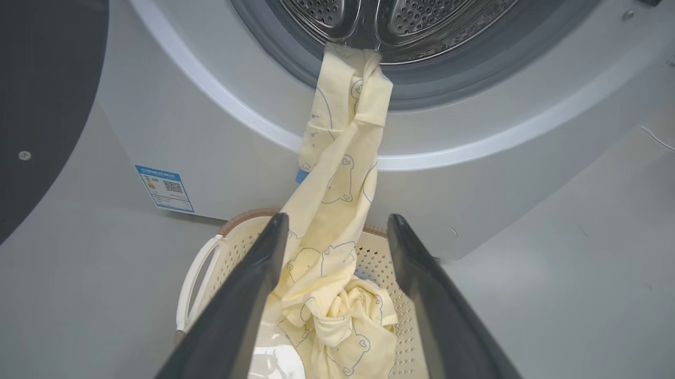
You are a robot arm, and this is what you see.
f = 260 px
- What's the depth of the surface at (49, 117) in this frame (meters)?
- 0.173 meters
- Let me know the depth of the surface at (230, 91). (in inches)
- 10.8 inches
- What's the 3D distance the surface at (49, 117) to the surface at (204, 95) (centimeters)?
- 12.1 centimeters
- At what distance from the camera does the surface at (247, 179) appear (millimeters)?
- 366 millimeters
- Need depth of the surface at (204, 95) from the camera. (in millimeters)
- 262 millimeters
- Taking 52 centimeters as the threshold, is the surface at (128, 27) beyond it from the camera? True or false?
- false
